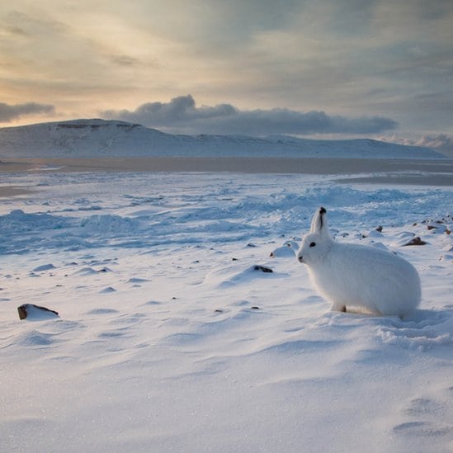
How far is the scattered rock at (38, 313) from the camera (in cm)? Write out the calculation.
Endpoints: (17, 312), (58, 312)
Real size ≈ 39.0 cm
Size in pixels = 58 − 17 = 41 px
Focal length ≈ 450 px
Distance = focal length × real size / size in pixels = 450 × 39.0 / 41 = 428.0 cm
